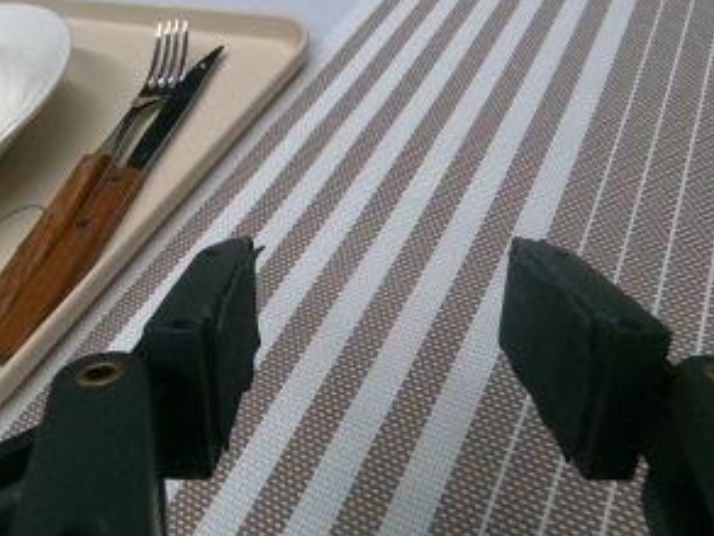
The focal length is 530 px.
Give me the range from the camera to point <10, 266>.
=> 20.3 cm.
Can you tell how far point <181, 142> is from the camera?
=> 25.0 cm.
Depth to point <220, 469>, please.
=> 15.4 cm.
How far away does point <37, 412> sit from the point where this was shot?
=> 17.2 cm.
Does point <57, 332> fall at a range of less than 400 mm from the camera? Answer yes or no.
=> Yes.
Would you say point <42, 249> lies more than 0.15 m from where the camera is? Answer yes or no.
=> Yes.
